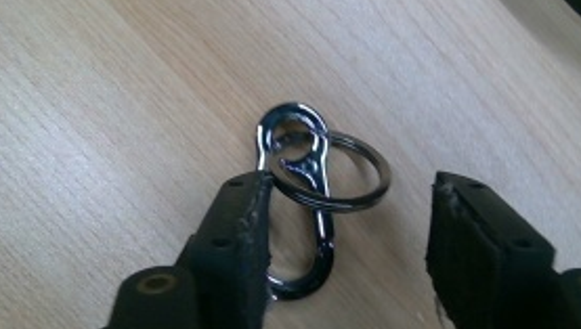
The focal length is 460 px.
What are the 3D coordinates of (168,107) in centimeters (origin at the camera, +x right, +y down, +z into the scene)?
(-3.1, -1.4, 12.1)

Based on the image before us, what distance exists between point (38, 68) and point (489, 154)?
4.74 inches

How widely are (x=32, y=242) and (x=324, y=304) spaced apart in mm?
75

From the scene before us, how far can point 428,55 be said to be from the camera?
0.405 ft

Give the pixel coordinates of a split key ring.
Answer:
[384, 172]

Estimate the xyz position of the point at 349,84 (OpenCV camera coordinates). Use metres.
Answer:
(0.016, -0.021, 0.122)

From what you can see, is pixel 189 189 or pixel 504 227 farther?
pixel 189 189

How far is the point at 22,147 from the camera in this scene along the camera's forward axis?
11.9 cm

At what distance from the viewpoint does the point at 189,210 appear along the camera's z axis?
11.8 cm

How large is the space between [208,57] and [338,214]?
0.054 metres

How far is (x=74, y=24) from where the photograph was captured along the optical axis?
12.4 centimetres

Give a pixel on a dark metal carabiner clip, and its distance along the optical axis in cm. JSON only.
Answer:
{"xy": [303, 164], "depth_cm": 11.8}

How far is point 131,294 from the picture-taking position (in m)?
0.066

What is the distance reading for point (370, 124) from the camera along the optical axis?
4.76 inches

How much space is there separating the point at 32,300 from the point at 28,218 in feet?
0.067

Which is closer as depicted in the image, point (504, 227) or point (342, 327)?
point (504, 227)

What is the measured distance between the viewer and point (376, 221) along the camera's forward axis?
0.386 feet

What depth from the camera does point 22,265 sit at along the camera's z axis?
0.116m
